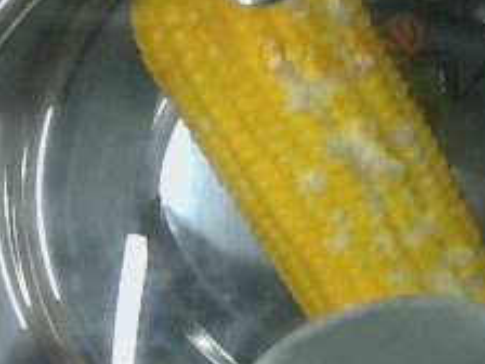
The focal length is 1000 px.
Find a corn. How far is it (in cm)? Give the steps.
Location: (293, 100)
Edge pixels: (226, 186), (405, 89)
Size in pixels = √((405 - 226)² + (186 - 89)²) = 204 px
Physical size ≈ 4.8 cm
Distance from the camera = focal length × physical size / size in pixels = 1000 × 4.8 / 204 = 23.5 cm
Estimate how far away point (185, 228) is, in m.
0.282
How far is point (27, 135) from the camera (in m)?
0.232
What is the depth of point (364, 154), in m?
0.231
